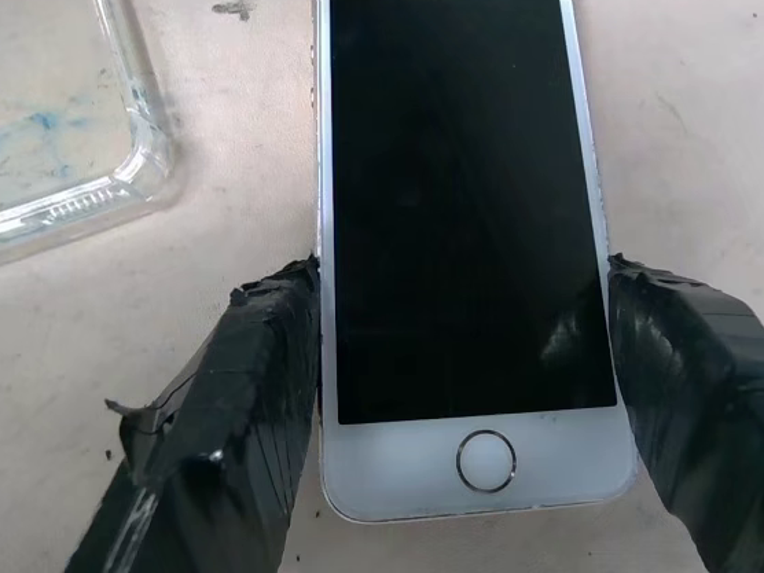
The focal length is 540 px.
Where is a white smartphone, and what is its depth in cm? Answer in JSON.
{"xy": [469, 388], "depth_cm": 9.6}
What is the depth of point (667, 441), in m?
0.075
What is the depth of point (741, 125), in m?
0.123
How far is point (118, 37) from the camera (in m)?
0.116
